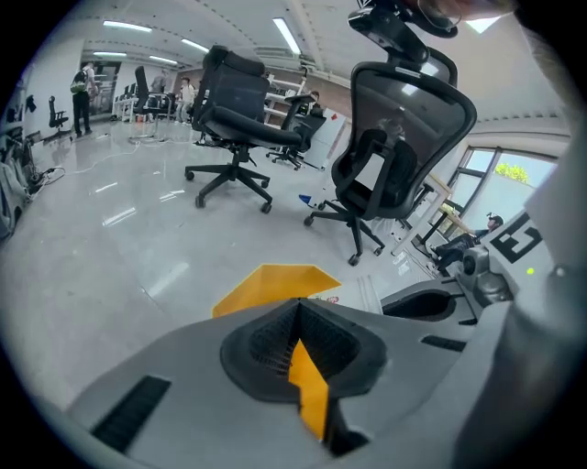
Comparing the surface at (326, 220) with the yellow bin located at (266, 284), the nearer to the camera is the yellow bin located at (266, 284).
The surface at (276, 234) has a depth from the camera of seven hundred thirty-nine millimetres.
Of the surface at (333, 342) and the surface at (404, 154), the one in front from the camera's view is the surface at (333, 342).
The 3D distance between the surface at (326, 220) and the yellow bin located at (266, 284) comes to nine hundred ninety-four millimetres.
